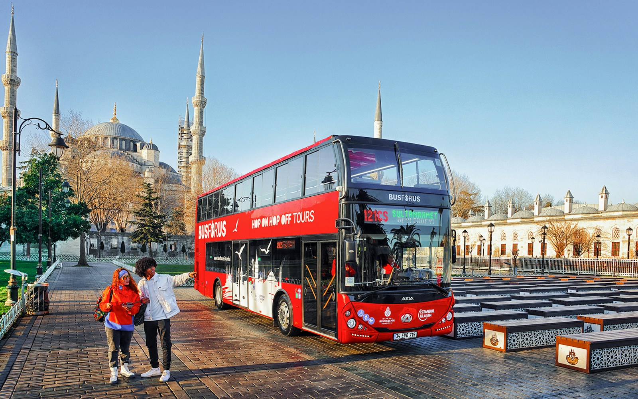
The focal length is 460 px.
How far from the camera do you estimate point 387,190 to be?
7.77 metres

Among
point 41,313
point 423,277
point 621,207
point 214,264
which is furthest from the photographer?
point 621,207

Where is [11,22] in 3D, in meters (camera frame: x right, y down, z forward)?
(-40.93, -23.50, 61.31)

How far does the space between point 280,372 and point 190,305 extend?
8.71m

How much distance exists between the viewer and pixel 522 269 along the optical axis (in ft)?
131

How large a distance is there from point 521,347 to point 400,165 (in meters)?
4.02

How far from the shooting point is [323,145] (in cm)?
848

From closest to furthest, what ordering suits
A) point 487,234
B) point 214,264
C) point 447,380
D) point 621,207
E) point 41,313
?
point 447,380, point 41,313, point 214,264, point 621,207, point 487,234

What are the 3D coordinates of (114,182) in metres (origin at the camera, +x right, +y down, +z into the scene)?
(-20.71, -1.68, 46.66)

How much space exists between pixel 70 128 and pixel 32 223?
1328 cm

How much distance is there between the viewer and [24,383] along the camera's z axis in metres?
6.23

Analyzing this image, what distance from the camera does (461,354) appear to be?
8.16 meters

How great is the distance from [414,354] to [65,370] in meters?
5.66

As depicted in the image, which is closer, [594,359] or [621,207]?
[594,359]

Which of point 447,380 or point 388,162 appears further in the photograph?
point 388,162

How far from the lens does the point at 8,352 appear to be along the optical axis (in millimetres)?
7953

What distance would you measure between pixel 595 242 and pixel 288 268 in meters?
47.5

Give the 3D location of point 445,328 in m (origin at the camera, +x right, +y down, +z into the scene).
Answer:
(2.26, 2.30, 8.22)

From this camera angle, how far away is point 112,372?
246 inches

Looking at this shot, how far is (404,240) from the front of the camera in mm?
7707

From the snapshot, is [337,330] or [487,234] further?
[487,234]

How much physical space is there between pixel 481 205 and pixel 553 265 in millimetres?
39265

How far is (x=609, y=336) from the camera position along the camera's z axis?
7.28 meters
